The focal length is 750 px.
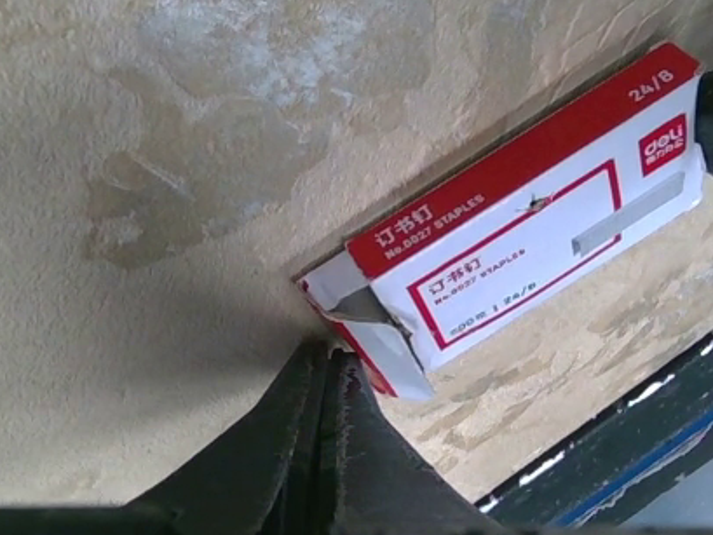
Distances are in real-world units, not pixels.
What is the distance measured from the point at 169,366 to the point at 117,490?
36 millimetres

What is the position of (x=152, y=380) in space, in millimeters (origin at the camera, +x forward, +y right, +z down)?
(133, -36, 20)

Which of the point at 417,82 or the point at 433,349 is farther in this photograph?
the point at 433,349

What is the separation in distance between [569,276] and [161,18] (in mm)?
94

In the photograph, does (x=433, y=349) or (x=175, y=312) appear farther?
(x=433, y=349)

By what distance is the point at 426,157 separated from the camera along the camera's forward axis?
0.13 m

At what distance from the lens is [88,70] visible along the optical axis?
0.09 meters

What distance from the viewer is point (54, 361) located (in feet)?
0.39

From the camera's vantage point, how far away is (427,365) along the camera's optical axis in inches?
5.89

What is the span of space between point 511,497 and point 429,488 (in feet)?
0.64

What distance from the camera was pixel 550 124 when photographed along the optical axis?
0.422 feet

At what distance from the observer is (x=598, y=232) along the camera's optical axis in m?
0.14

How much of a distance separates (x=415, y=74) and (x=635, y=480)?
0.24 metres

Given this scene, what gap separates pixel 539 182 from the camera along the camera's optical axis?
126 millimetres

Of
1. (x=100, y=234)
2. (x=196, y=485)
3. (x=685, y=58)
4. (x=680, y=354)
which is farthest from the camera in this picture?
(x=680, y=354)

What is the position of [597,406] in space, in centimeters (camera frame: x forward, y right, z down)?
(24.8, 8.0, 4.6)

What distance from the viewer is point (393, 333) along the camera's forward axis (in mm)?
135

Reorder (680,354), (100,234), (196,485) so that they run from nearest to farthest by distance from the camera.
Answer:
(196,485), (100,234), (680,354)

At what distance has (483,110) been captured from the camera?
0.12 m

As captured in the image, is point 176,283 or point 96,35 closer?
point 96,35

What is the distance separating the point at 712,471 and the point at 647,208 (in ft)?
0.84

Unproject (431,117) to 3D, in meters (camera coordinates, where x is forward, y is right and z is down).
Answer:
(0.120, 0.012, -0.024)

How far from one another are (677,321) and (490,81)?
14.2cm
